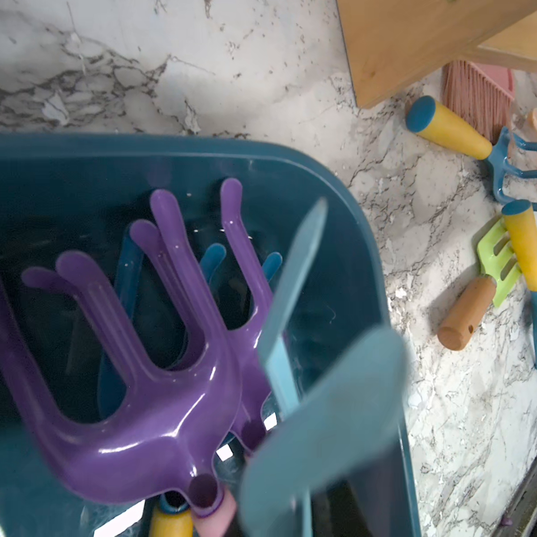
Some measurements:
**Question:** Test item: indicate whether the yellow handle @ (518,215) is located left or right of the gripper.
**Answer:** Right.

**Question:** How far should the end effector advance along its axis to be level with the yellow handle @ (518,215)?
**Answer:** 23.0 cm.

